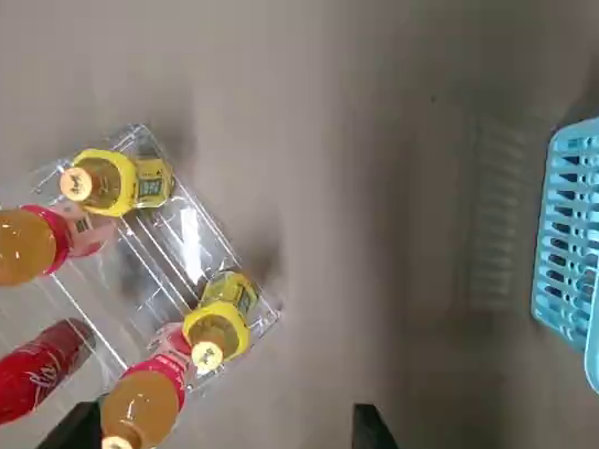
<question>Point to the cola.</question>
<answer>column 13, row 386</answer>
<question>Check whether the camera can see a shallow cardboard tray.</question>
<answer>No.</answer>
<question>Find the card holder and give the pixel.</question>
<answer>Not in frame.</answer>
